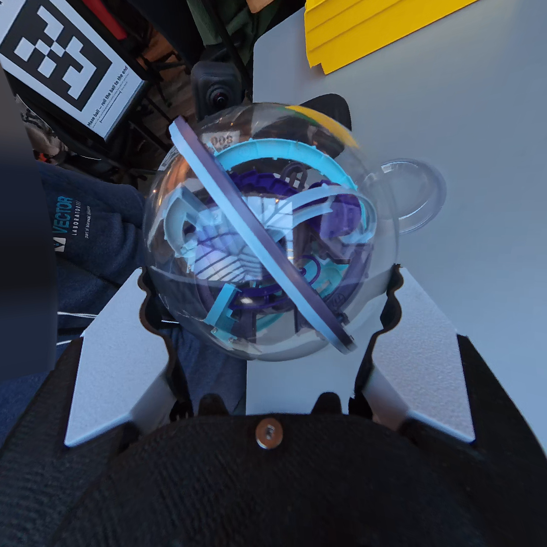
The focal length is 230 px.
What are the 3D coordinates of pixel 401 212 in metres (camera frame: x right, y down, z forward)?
(0.162, -0.078, 0.291)

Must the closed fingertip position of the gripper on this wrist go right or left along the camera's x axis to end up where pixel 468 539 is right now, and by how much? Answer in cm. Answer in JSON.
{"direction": "right", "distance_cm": 3.3}

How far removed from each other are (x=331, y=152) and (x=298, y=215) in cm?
3.9

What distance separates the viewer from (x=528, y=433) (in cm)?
5.4

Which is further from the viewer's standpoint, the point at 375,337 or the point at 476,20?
the point at 476,20

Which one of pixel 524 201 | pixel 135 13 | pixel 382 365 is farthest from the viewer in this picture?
pixel 135 13

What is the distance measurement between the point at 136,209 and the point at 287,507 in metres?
0.546

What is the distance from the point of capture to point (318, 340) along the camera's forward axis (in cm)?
11.1

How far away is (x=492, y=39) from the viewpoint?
0.296 m

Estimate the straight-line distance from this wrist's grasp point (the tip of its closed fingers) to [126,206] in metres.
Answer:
0.444

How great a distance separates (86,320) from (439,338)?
16.86 inches

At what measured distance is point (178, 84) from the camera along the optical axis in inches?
90.69

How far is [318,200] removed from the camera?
0.326 feet

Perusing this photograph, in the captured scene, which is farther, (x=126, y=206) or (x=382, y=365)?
(x=126, y=206)

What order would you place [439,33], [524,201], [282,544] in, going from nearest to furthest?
[282,544], [524,201], [439,33]

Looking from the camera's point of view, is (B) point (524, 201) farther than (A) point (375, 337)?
Yes

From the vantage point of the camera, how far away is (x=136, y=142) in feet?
7.300

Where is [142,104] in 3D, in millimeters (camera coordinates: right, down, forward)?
(-1413, -1821, 2476)

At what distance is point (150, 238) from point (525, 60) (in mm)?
457

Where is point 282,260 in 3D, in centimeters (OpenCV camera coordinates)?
(0.3, -0.5, 8.3)

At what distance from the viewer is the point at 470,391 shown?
0.203ft

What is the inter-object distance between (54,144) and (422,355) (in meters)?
2.073

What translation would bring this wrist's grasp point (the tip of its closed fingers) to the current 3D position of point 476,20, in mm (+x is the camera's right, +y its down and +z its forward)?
(279, -332, 160)

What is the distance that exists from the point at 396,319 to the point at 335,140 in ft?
0.287

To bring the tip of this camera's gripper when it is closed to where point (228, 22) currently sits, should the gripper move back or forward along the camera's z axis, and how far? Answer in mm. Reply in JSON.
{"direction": "forward", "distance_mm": 675}

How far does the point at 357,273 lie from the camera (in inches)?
4.13

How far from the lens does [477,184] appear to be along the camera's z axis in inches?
10.26
